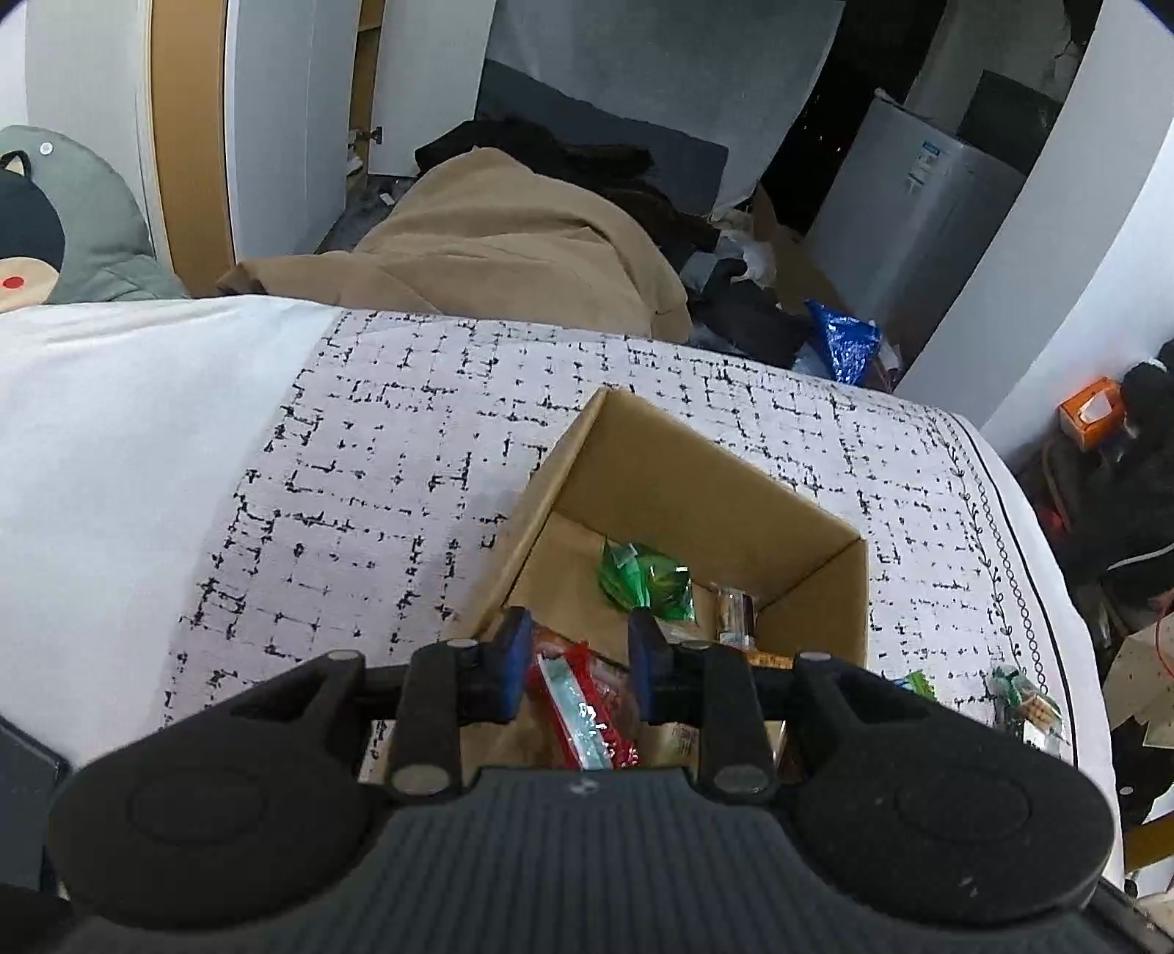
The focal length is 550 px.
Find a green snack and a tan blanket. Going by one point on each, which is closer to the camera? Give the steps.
Green snack: at (637, 574), depth ≈ 25.3 cm
Tan blanket: at (507, 249), depth ≈ 57.1 cm
Depths: 25.3 < 57.1
Closer to the camera: green snack
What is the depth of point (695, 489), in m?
0.259
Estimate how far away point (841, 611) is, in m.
0.230
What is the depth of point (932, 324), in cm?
116.7
